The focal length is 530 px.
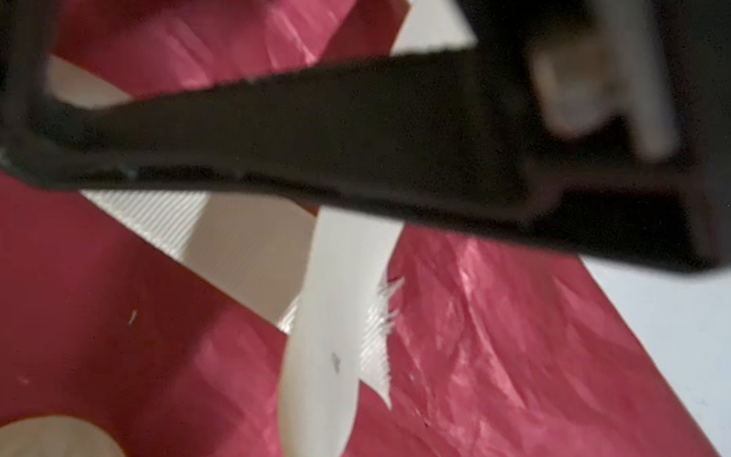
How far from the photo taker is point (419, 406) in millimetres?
126

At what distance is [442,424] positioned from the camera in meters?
0.127

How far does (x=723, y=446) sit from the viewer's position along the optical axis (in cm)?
19.8

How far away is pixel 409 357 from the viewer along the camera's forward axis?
0.126 meters

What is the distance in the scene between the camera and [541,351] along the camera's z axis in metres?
0.135

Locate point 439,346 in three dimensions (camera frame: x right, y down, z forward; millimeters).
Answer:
(17, 26, 127)

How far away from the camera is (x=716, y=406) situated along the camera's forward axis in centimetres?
19.8

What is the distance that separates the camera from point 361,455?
12.5cm

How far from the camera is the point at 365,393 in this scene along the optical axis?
12.3 cm

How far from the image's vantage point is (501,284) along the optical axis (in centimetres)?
13.2
